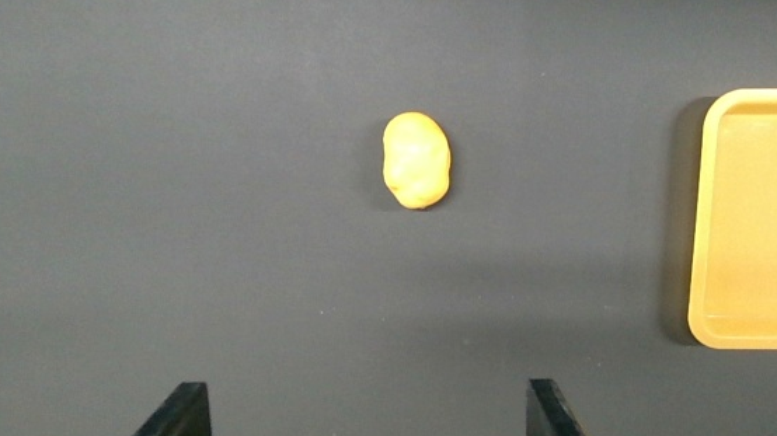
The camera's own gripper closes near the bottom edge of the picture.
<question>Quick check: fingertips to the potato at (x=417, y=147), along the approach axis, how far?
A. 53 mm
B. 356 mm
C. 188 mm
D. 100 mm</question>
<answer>B</answer>
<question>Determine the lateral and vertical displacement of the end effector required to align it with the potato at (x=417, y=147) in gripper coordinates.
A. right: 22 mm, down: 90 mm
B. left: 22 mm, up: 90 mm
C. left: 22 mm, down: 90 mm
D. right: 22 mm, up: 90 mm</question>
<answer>D</answer>
